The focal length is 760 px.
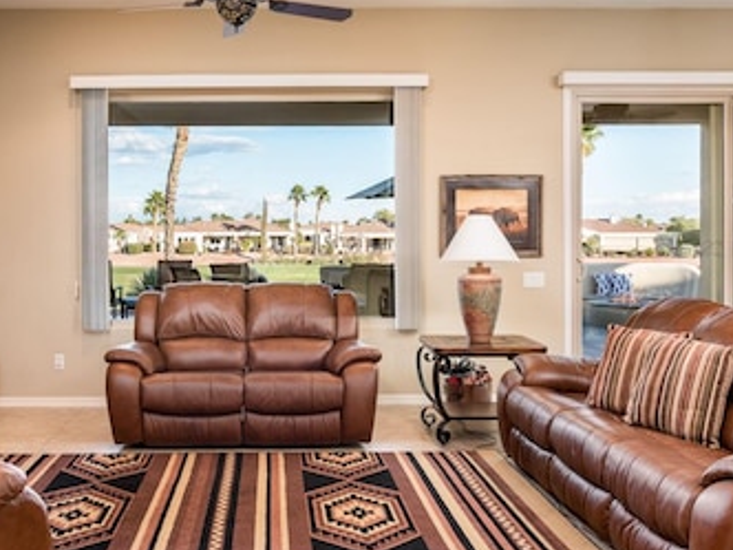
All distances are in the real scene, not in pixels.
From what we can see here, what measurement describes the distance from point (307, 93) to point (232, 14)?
75.1 inches

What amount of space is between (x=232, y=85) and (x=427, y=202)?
1.73 metres

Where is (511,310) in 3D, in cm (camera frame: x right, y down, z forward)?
(112, 29, 608)

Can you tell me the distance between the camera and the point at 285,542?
299cm

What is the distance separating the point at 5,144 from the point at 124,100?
97cm

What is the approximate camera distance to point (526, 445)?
388 cm

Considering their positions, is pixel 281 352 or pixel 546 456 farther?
pixel 281 352

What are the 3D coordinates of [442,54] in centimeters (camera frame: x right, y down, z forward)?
(56, -168, 600)

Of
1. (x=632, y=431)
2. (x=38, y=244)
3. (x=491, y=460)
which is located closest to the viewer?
(x=632, y=431)

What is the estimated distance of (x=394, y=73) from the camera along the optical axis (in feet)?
19.4

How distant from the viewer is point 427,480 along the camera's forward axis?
393cm

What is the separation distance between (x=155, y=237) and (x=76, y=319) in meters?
0.95

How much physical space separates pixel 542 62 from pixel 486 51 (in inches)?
17.2

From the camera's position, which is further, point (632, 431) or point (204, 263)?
point (204, 263)

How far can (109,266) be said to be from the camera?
581cm

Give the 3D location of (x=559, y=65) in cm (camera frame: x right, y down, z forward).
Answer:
(146, -160, 611)

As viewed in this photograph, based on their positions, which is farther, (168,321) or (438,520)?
(168,321)

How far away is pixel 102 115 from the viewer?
5646 mm

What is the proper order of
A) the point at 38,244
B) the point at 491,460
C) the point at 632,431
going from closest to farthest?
the point at 632,431 < the point at 491,460 < the point at 38,244

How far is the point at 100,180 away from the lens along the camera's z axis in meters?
5.62

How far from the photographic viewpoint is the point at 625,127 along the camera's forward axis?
6.26m

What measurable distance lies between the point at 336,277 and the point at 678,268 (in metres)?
2.72

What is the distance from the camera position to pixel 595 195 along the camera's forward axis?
623cm
